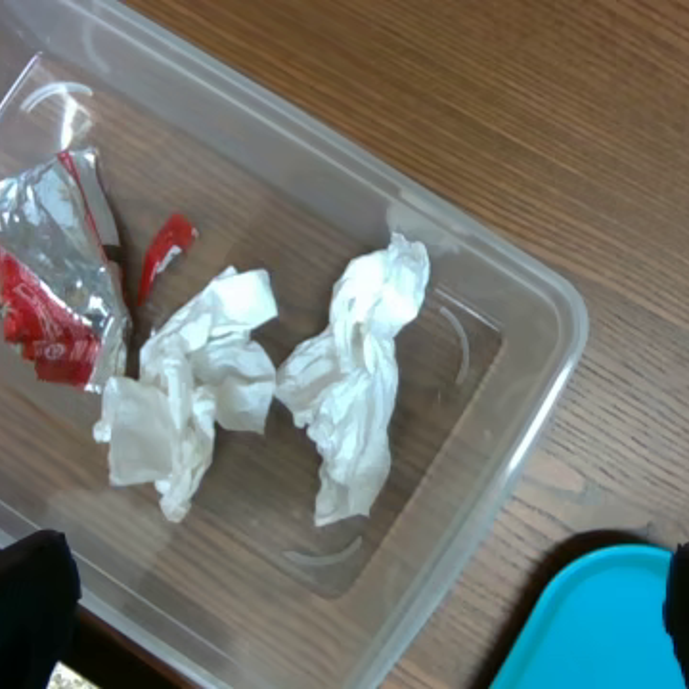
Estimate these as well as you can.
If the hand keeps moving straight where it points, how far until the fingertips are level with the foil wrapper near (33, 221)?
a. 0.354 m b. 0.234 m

b.

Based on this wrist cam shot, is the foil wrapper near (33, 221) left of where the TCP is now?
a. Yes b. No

a.

